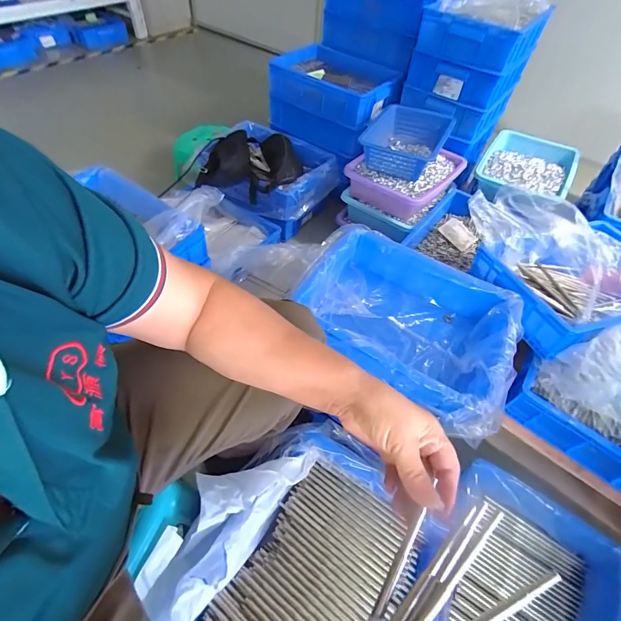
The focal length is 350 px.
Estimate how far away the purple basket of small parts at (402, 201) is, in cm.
117.2
